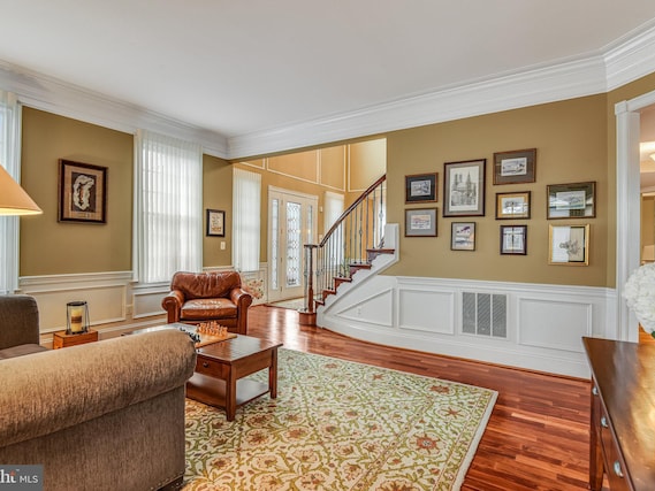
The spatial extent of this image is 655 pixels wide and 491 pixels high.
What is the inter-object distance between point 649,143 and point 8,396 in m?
6.90

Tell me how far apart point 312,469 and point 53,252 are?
3.93 metres

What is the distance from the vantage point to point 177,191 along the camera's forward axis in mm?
5333

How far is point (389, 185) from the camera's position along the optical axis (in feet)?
14.9

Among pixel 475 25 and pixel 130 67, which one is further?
pixel 130 67

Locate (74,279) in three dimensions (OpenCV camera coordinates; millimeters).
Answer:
(-3038, 416, 4287)

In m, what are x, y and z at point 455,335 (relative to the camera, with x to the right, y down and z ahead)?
(1.45, 1.02, 4.00)

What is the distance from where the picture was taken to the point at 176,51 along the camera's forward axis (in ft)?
10.8

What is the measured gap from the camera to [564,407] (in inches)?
109

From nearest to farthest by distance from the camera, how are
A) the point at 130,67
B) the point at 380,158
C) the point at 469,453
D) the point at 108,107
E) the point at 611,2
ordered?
the point at 469,453, the point at 611,2, the point at 130,67, the point at 108,107, the point at 380,158

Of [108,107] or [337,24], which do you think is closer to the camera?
[337,24]

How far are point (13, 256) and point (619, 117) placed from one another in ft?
20.0

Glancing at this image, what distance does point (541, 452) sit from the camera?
2.15m

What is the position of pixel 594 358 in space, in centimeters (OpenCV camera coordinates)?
(109, 46, 144)

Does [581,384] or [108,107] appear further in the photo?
[108,107]

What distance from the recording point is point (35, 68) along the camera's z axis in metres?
3.73

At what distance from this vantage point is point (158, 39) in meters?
3.12

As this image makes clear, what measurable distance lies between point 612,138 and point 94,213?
5.70m

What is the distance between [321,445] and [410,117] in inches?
145

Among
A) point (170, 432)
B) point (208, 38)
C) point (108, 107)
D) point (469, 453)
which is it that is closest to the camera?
point (170, 432)

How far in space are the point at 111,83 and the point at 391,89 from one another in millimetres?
3187

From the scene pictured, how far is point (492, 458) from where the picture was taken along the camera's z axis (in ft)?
6.89

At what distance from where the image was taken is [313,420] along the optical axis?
2.52 m
